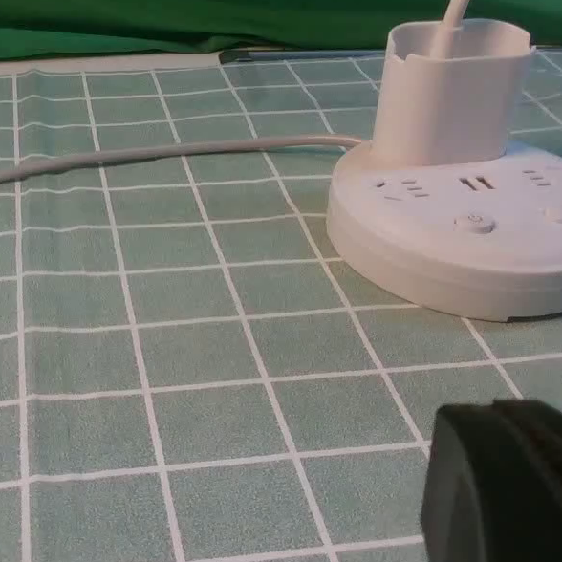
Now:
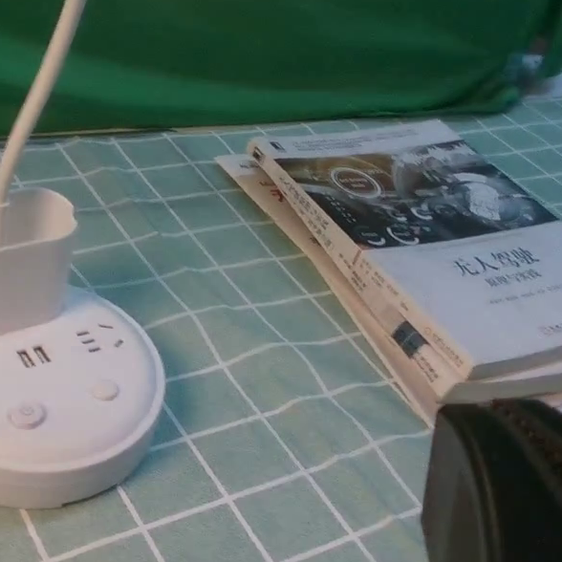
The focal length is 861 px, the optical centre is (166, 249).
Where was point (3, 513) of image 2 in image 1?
[443, 318]
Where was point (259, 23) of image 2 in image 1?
out of view
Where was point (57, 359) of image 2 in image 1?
[502, 188]
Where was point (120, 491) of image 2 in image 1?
out of view
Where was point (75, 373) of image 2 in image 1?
[525, 199]
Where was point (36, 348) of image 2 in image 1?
[479, 178]
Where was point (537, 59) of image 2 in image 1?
out of view
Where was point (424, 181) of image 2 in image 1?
out of view
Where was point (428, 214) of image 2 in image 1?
out of view
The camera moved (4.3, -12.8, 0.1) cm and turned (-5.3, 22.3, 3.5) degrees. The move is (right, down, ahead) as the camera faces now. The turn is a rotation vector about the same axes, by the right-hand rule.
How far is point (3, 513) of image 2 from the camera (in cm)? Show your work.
Match in image 1: (443, 318)
Lens distortion: small
Without the rotation = (443, 318) rotated by (5.3, -22.3, -3.5) degrees = (100, 230)
Shift in y = 230 − 513 = -283 px
Pixels from centre = 230 − 249 = -19 px
Depth = (focal length × move down − pixels from centre × move ahead) / shift = (861 × (-12.8) − (-19) × 0.1) / (-283) = (-11020.8 − (-1.9)) / (-283) = -11018.9 / (-283) = 38.9 cm
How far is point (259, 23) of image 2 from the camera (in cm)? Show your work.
Match in image 1: out of view, so can't triangulate
Depth by eye ≈ 68.7 cm
